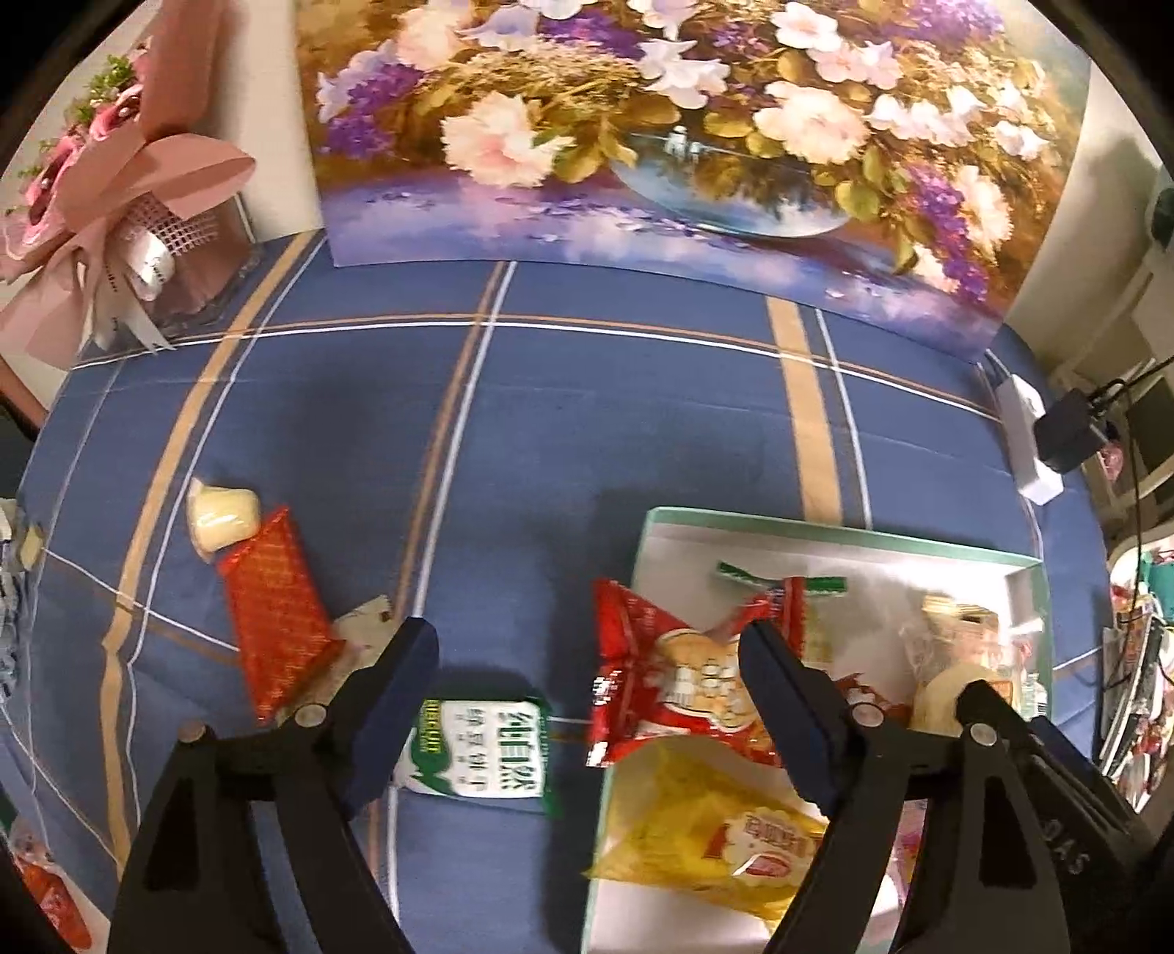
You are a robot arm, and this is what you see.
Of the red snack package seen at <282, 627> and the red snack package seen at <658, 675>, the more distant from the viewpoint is the red snack package seen at <282, 627>.
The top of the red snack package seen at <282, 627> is 4 cm above the table.
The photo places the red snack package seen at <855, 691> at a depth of 15 cm.
